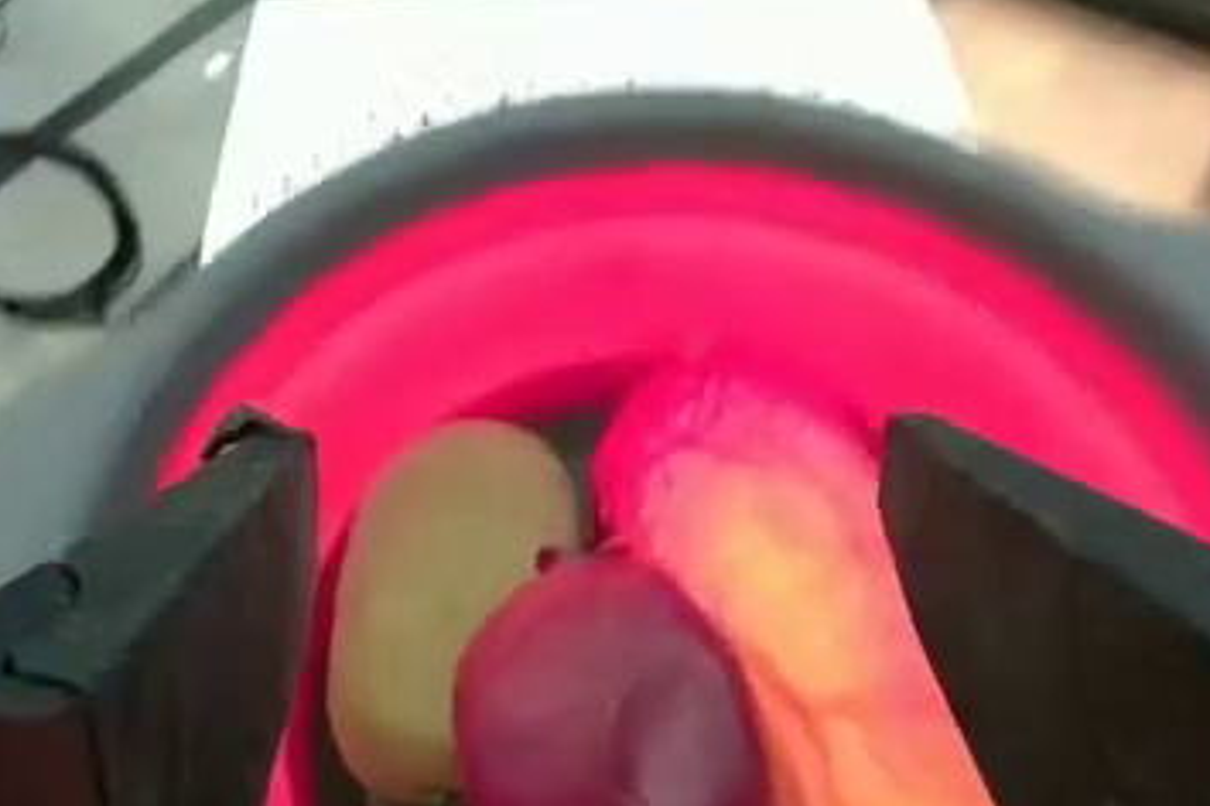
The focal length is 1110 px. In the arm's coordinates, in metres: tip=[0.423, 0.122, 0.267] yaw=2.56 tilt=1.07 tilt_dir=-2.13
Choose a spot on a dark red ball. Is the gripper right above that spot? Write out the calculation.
Dark red ball: pixel (610, 701)
Spot straight below the gripper: (586, 649)
Offset right in the picture ≈ 0.002 m
Offset up in the picture ≈ -0.007 m
Picture right, in the arm's axes = (cos(yaw), sin(yaw)) = (cos(2.56), sin(2.56)) = (-0.836, 0.549)
Picture up, in the arm's axes = (-sin(yaw), cos(yaw)) = (-0.549, -0.836)
Move = offset right · picture right + offset up · picture up = 0.002 · (-0.836, 0.549) + (-0.007) · (-0.549, -0.836) = (0.002, 0.007) m
Goal = tip + move = (0.423, 0.122) + (0.002, 0.007) = (0.425, 0.129) m
Distance to move = √(0.002² + 0.007²) = 0.007 m
Lined up (within 0.02 m)? 0.007 < 0.02, so yes
